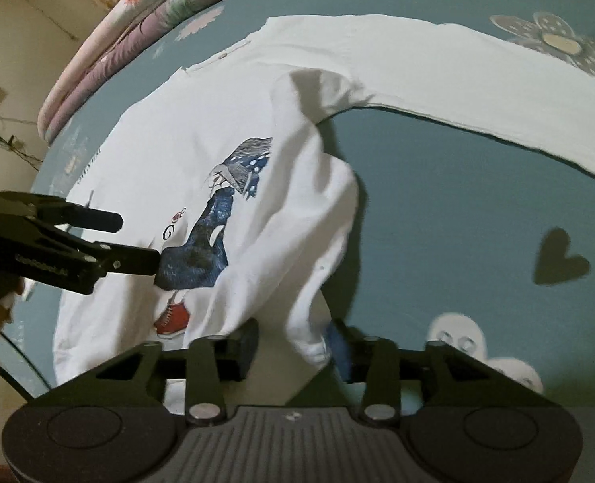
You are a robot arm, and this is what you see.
Which is further into the scene, the teal bedsheet near (443, 223) or the floral quilt near (117, 44)? -> the floral quilt
From this vantage point, how far off is the point at (141, 73)? -> 581 mm
How far is the point at (240, 319) from me, looking through this camera? -> 130 mm
